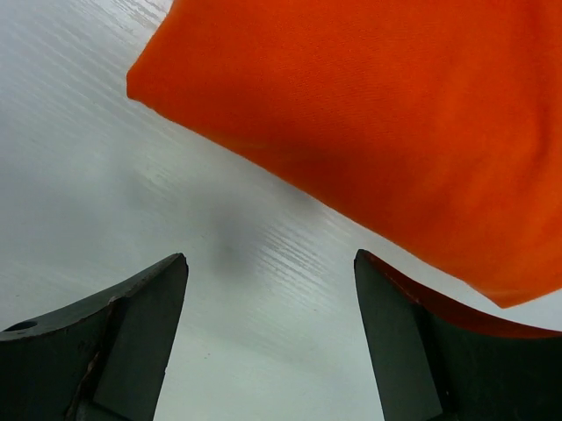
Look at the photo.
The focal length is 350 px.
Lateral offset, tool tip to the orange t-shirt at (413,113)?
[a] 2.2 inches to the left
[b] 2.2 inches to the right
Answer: b
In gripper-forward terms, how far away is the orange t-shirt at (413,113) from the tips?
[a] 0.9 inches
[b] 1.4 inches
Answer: b
